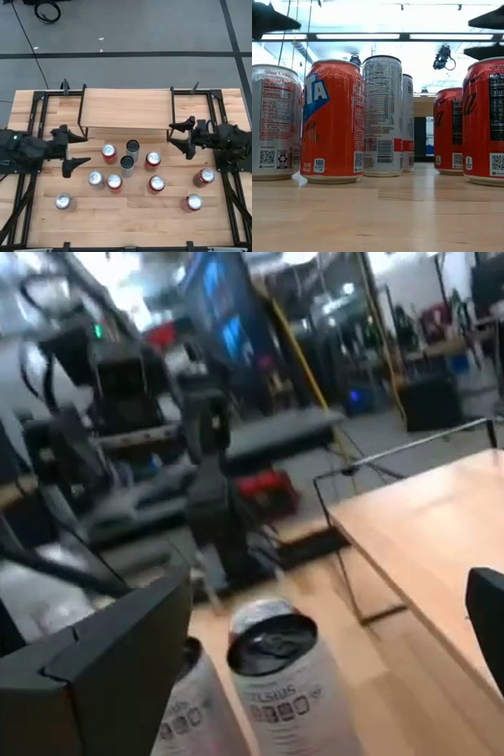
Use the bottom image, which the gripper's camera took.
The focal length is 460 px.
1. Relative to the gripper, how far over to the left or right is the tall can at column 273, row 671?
left by 2.1 cm
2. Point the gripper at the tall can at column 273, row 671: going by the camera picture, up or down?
down
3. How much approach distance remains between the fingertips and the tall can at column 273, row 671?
9.3 cm
